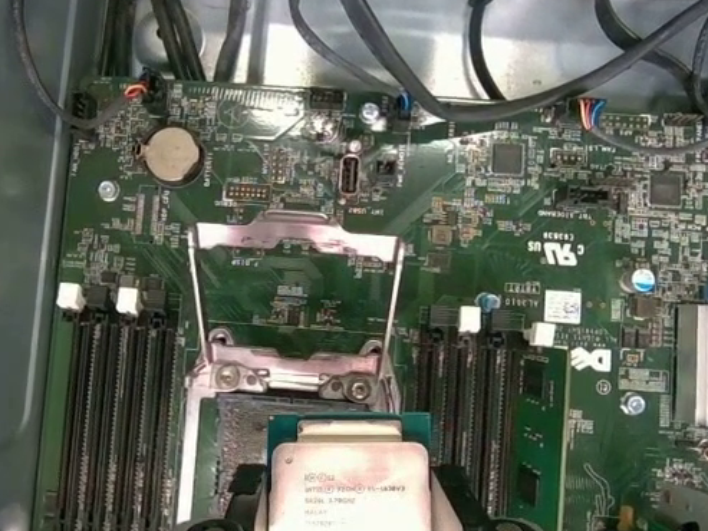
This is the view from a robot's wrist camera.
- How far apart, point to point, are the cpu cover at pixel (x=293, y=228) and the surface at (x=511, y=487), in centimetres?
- Roughly 11.7 centimetres.
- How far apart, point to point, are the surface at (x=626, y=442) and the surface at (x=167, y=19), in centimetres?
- Roughly 23.4 centimetres.
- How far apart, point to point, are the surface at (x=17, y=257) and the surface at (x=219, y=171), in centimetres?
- Roughly 7.4 centimetres.
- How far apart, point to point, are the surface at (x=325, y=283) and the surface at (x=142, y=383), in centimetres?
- Roughly 7.4 centimetres.
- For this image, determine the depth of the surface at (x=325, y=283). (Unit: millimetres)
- Roughly 207 millimetres.
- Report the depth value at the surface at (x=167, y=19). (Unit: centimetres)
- Roughly 22.0 centimetres.
